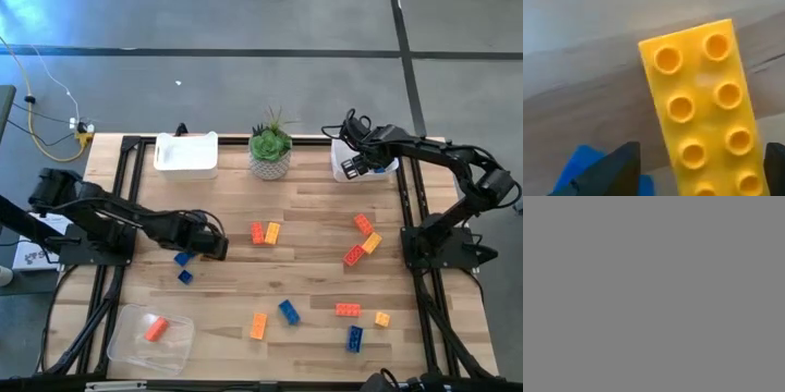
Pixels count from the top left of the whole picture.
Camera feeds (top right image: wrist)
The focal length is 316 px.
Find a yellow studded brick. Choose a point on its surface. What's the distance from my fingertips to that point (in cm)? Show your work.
Where the fingertips would meet: at (708, 158), depth ≈ 11.0 cm
Yellow studded brick: at (703, 117), depth ≈ 10.3 cm
Ahead = object depth − fingertip depth = 10.3 − 11.0 = -0.7 cm
Right of the fingertips ≈ -0.2 cm
Down from the fingertips ≈ -1.4 cm
Straight-line distance = √(ahead² + right² + down²) = √((-0.7)² + (-0.2)² + (-1.4)²) = 1.6 cm
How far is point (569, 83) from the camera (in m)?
0.117
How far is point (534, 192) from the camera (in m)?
0.121
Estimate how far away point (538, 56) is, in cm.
11.5
